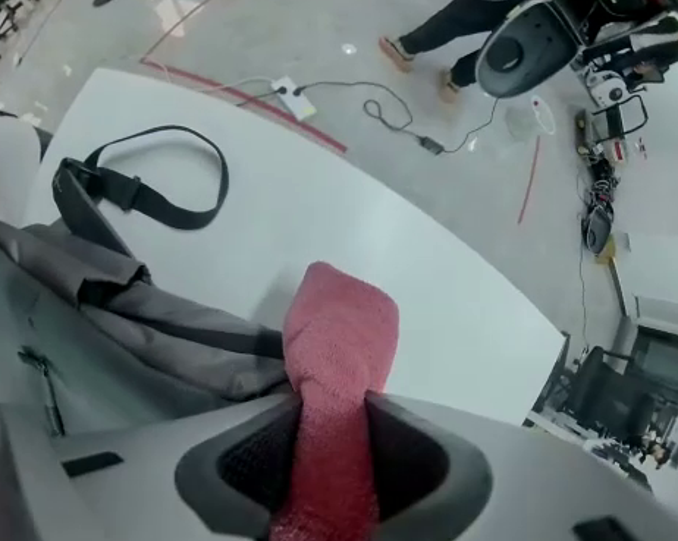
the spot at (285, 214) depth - 18.2 cm.
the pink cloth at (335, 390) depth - 8.7 cm.
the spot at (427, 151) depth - 107.5 cm.
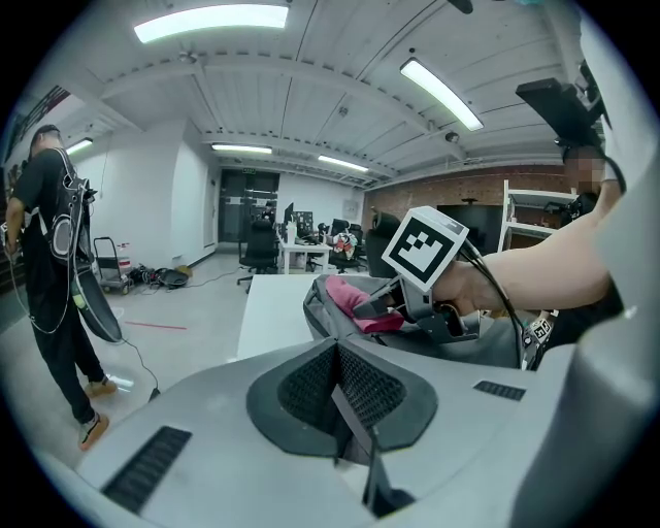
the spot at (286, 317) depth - 40.1 cm.
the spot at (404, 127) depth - 199.3 cm.
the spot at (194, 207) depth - 257.3 cm.
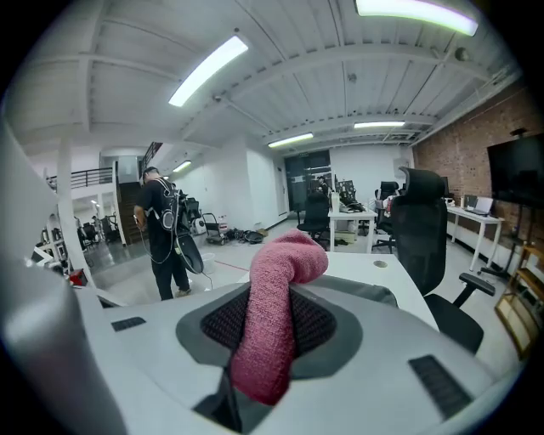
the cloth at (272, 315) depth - 7.8 cm.
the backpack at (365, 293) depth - 20.0 cm.
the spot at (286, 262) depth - 9.9 cm.
